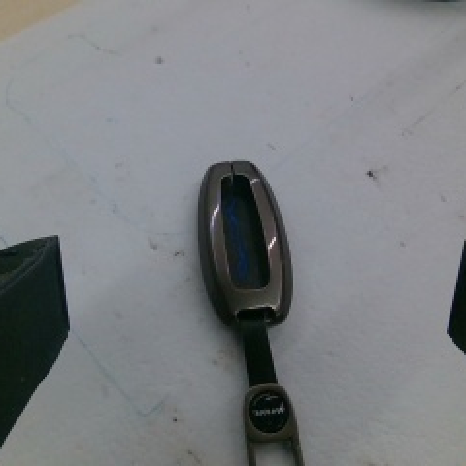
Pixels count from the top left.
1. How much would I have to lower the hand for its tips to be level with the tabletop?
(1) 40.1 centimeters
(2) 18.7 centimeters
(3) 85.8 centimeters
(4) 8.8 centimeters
(4) 8.8 centimeters
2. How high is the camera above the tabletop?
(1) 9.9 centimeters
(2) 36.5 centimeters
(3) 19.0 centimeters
(3) 19.0 centimeters
